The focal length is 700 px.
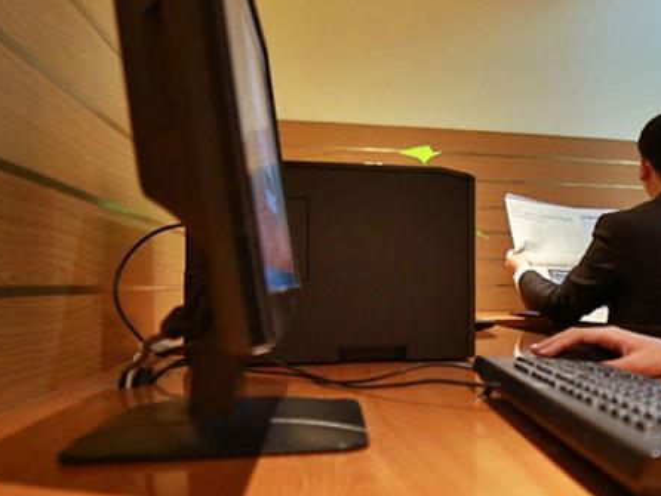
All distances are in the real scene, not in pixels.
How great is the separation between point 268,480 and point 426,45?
8.72 ft

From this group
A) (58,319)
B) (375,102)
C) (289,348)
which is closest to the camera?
(58,319)

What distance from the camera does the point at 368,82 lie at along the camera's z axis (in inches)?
114

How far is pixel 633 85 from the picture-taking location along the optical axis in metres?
2.93

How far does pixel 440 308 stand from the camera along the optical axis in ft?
4.06

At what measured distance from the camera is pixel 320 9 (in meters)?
2.93

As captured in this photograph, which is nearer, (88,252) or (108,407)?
(108,407)

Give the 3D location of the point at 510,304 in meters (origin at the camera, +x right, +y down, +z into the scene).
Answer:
(0.74, 0.23, 2.77)

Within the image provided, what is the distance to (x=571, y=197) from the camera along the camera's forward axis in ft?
9.34

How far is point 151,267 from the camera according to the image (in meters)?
1.54

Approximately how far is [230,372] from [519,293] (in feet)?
7.03

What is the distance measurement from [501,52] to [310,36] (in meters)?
0.78

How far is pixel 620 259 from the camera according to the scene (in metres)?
1.96

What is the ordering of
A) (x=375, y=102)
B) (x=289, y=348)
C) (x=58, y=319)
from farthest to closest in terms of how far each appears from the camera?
(x=375, y=102) → (x=289, y=348) → (x=58, y=319)

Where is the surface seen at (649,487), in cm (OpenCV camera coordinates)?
(18, 14, 36)

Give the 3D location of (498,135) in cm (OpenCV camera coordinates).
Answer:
(71, -47, 287)

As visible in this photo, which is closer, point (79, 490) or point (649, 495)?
point (649, 495)

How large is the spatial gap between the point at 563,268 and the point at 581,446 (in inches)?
87.9

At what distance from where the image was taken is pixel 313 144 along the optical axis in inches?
113

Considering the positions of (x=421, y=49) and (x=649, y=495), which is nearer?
(x=649, y=495)

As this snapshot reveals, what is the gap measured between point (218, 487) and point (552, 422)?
253mm

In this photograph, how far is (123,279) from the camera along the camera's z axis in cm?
132

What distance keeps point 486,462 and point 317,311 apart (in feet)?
2.33
